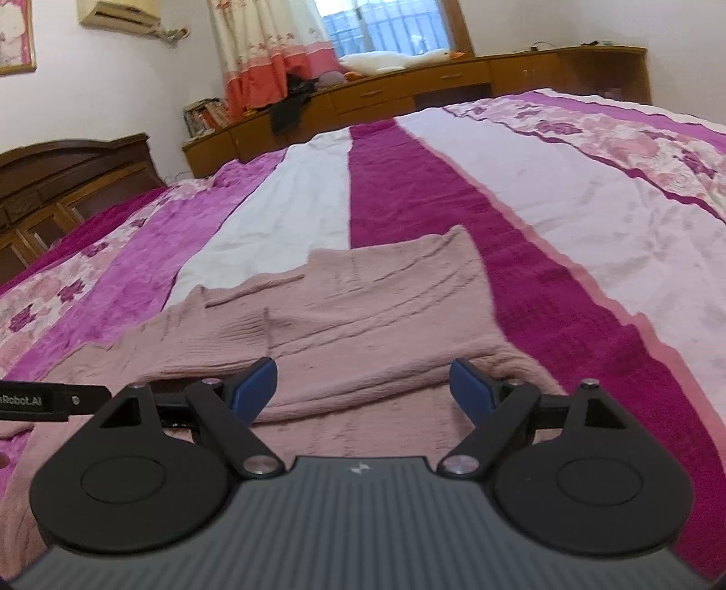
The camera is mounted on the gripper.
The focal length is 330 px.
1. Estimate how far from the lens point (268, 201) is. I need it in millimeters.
About 704 millimeters.
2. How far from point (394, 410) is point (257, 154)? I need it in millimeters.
Roughly 2429 millimeters.
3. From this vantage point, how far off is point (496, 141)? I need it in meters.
Close to 0.609 meters.
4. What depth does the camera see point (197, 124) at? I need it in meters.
That's 2.290 meters.
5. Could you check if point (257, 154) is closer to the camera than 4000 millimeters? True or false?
True
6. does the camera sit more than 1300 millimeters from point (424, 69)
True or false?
True
